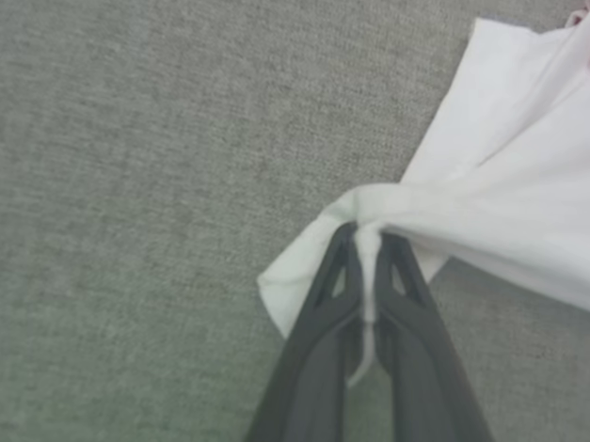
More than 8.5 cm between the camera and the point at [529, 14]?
yep

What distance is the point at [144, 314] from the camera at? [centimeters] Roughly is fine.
11 cm

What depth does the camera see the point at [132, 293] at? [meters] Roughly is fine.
0.11 m

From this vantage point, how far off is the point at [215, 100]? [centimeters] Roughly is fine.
12 cm

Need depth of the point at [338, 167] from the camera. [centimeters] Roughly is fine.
12 cm

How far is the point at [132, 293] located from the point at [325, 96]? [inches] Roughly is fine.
3 in

